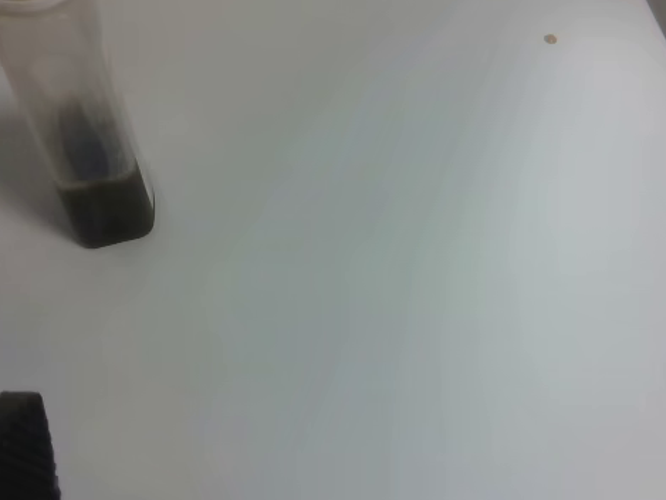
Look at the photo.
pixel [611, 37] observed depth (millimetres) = 547
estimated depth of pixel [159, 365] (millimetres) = 399
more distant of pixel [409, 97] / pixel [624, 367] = pixel [409, 97]
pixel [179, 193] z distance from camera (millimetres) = 465
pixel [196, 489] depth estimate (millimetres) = 361
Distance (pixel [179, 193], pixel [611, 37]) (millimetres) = 293
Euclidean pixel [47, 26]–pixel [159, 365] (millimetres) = 155
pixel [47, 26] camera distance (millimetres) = 338
